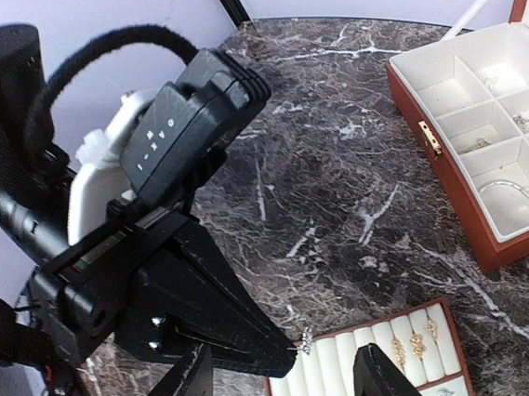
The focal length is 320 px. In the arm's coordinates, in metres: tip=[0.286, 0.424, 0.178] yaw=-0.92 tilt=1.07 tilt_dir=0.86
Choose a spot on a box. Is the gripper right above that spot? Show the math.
Box: pixel (492, 99)
Where the gripper would land: (360, 371)
Gap right in the picture ≈ 0.171 m
Gap up in the picture ≈ 0.213 m
Picture right, in the arm's axes = (cos(yaw), sin(yaw)) = (cos(-0.92), sin(-0.92)) = (0.606, -0.796)
Picture up, in the arm's axes = (-sin(yaw), cos(yaw)) = (0.796, 0.606)
Move = gap right · picture right + gap up · picture up = 0.171 · (0.606, -0.796) + 0.213 · (0.796, 0.606) = (0.273, -0.007) m
New position = tip + move = (0.286, 0.424) + (0.273, -0.007) = (0.559, 0.417) m
Distance to move = √(0.273² + (-0.007)²) = 0.273 m
Lined up (within 0.02 m)? 0.273 ≥ 0.02, so no
